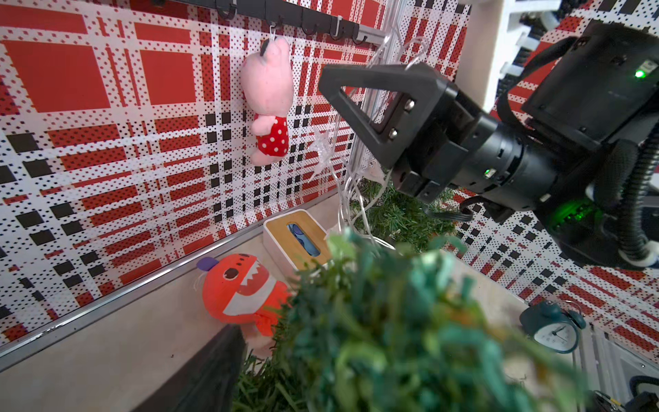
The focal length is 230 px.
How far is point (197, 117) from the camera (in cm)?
41.4
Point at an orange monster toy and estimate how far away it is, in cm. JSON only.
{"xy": [241, 292], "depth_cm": 38.3}
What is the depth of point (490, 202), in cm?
22.3
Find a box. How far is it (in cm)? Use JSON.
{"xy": [289, 253], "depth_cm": 50.0}
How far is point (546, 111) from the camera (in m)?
0.168
